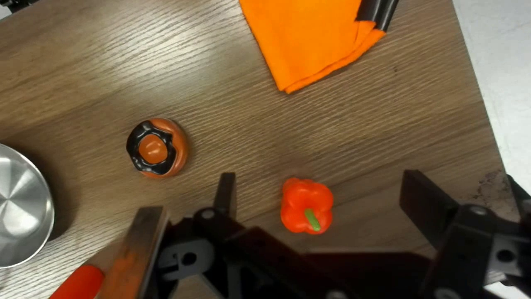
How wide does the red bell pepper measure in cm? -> Somewhere near 4.7 cm.
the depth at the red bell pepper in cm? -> Maybe 27.2 cm.
